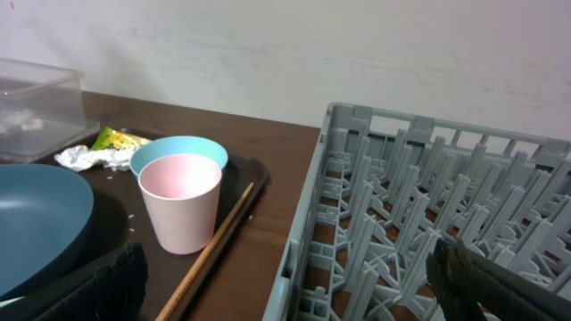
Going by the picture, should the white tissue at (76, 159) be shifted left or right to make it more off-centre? left
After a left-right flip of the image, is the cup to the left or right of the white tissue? left
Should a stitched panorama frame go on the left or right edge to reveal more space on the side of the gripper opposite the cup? right
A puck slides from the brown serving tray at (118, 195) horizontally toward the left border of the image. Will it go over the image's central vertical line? no
